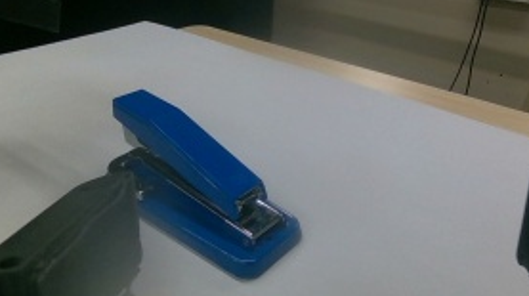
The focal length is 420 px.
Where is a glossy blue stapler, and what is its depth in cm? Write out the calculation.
Location: (201, 193)
Edge pixels: (158, 226), (224, 150)
Apparent span = √((224 - 158)² + (226 - 150)²) = 101 px
True span ≈ 5.9 cm
Depth = focal length × true span / apparent span = 420 × 5.9 / 101 = 24.5 cm
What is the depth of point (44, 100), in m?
0.387
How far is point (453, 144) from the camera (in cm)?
33.3
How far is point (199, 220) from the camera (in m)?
0.233
